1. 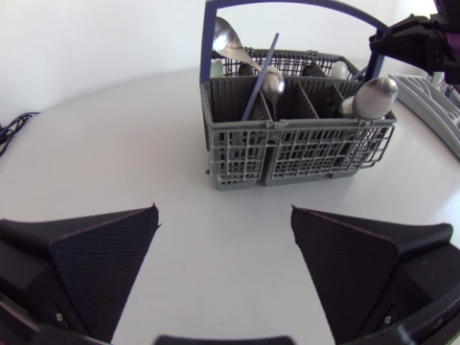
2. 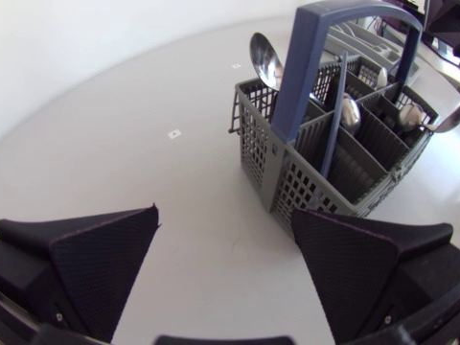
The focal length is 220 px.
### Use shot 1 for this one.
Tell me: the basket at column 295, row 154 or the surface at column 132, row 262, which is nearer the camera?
That's the surface at column 132, row 262.

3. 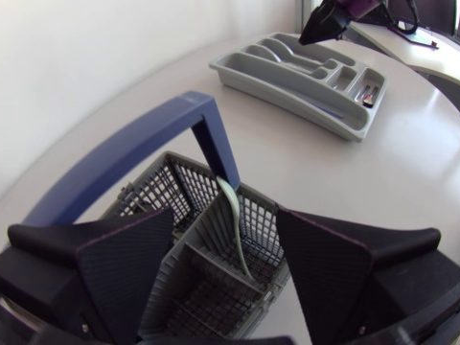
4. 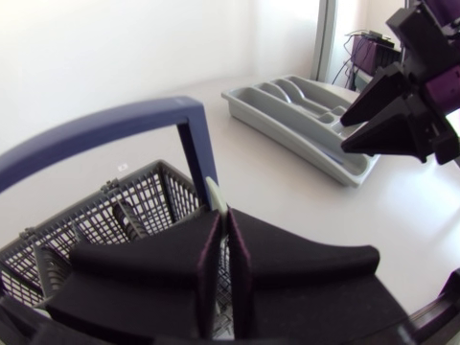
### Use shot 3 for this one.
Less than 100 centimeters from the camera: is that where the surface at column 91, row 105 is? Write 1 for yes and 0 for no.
1

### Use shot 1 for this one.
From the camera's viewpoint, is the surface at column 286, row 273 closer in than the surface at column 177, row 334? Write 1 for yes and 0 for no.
0

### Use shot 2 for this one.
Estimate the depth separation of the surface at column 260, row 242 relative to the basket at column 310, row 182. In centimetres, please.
The gap is 7.9 centimeters.

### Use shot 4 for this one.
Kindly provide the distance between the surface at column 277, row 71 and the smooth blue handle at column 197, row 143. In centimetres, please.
98.3 centimeters or so.

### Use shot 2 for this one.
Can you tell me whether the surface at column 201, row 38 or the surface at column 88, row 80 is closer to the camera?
The closer one is the surface at column 88, row 80.

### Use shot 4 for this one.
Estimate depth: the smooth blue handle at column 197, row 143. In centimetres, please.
I'd say 9.5 centimeters.

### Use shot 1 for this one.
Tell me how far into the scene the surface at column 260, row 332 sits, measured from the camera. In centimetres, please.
Estimated at 16.6 centimeters.

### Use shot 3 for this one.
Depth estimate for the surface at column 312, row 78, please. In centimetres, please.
The camera is 38.1 centimeters from the surface at column 312, row 78.

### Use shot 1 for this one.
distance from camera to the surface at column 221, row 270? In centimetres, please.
Close to 21.0 centimeters.

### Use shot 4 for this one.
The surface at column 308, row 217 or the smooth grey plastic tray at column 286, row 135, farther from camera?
The smooth grey plastic tray at column 286, row 135, by depth.

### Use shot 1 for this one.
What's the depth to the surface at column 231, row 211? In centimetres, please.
25.8 centimeters.

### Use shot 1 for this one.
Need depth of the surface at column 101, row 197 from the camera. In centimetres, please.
26.4 centimeters from the camera.

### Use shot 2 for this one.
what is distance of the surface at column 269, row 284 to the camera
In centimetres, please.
Depth: 19.7 centimeters.

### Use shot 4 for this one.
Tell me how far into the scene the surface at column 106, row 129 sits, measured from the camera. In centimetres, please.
Maybe 6.7 centimeters.

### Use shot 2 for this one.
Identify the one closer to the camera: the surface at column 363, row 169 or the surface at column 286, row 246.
The surface at column 363, row 169, by the look of it.

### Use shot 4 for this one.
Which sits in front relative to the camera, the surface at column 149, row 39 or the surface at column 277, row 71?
I'd say the surface at column 149, row 39.

